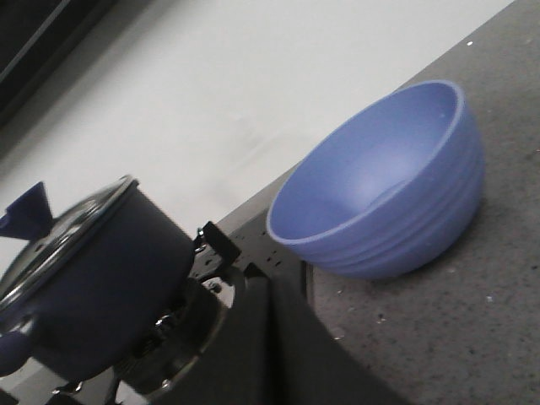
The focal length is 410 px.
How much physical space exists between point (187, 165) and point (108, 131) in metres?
0.120

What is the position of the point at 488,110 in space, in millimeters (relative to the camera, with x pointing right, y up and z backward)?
(180, 69, -347)

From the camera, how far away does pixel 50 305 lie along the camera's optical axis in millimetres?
291

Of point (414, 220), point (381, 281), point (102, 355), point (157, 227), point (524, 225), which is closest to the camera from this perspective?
point (414, 220)

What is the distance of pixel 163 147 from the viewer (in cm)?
60.0

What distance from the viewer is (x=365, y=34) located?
20.43 inches

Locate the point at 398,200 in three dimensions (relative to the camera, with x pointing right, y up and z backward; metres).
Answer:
(0.061, -0.003, -0.201)

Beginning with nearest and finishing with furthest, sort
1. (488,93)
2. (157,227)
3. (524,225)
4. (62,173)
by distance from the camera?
(524,225)
(157,227)
(488,93)
(62,173)

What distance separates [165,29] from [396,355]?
471 mm

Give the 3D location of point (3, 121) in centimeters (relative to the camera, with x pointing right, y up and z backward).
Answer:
(-37.4, 9.9, -57.7)

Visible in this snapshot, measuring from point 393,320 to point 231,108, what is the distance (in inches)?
15.74

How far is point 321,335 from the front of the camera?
0.267 feet

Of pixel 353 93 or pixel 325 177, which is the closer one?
pixel 325 177

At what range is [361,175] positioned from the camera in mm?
339

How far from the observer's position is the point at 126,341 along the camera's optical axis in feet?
1.017

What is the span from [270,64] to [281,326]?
496 millimetres

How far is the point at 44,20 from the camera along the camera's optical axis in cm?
49.0

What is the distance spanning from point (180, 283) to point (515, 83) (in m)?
0.327

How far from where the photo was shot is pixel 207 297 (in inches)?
15.09

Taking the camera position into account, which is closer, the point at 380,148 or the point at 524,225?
the point at 524,225

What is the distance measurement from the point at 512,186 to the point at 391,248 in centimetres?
10.2

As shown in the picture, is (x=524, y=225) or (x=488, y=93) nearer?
(x=524, y=225)

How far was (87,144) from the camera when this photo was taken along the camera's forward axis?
0.605 m
